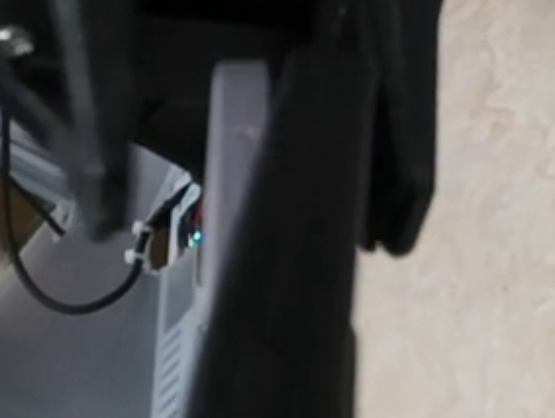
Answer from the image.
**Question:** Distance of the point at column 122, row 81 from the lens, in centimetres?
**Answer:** 13.1 centimetres

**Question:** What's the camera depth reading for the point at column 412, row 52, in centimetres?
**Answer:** 14.8 centimetres

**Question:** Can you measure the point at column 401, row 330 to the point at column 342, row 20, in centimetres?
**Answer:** 21.9 centimetres

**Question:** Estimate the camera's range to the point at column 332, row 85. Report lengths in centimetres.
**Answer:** 11.5 centimetres

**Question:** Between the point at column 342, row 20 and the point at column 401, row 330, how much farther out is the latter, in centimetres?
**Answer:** 20.1 centimetres

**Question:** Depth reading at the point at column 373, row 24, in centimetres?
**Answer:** 15.7 centimetres

